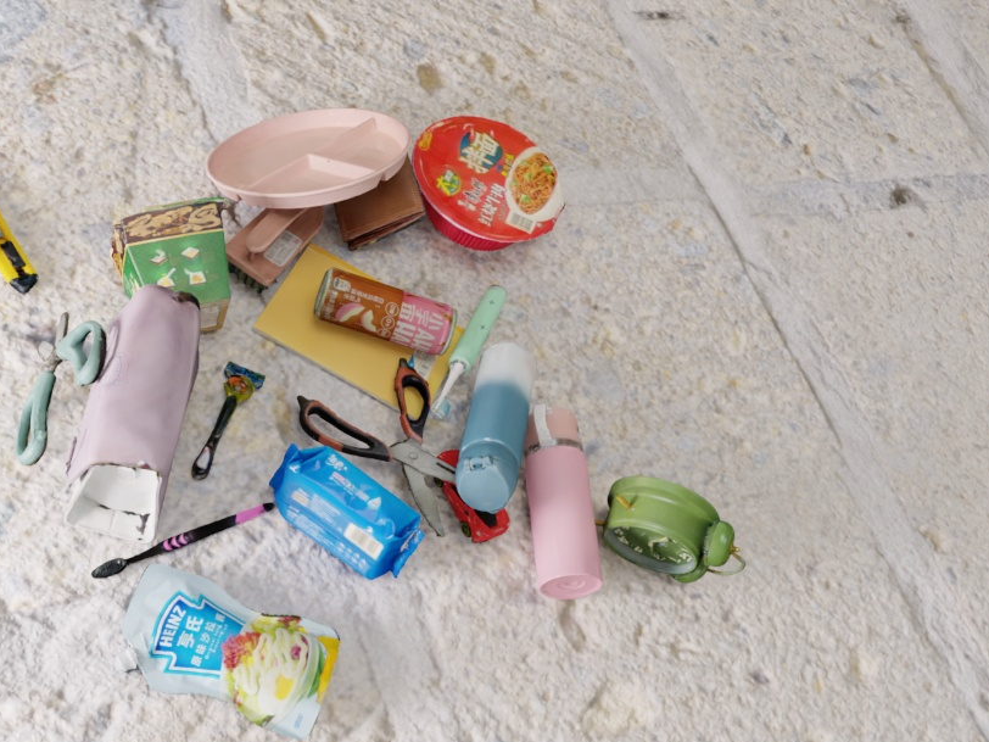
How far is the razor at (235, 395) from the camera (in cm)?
111.0
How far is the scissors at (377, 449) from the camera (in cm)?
114.0
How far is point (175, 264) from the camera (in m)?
1.075
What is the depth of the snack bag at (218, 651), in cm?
99.1
